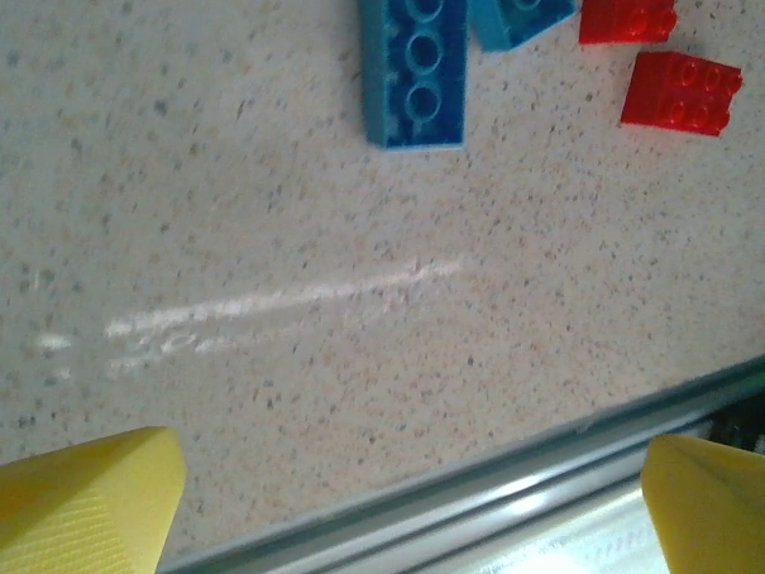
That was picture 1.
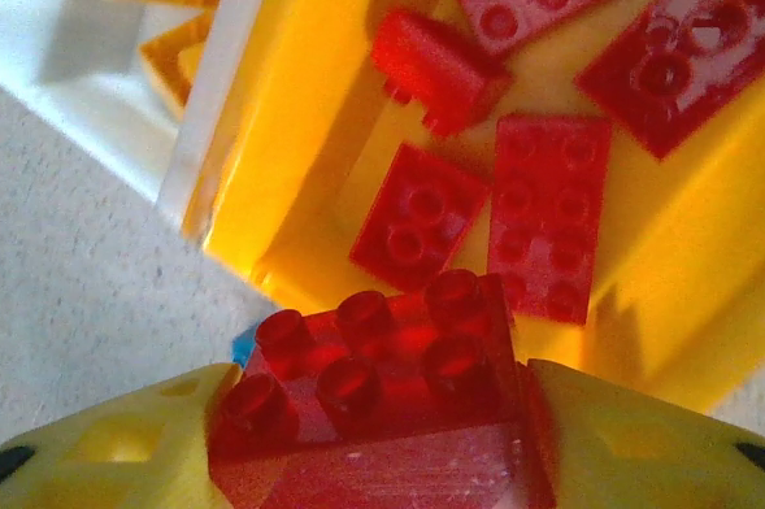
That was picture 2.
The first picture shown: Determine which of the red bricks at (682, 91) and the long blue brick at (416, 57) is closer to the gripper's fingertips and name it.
The long blue brick.

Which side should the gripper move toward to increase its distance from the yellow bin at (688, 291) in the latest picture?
Left.

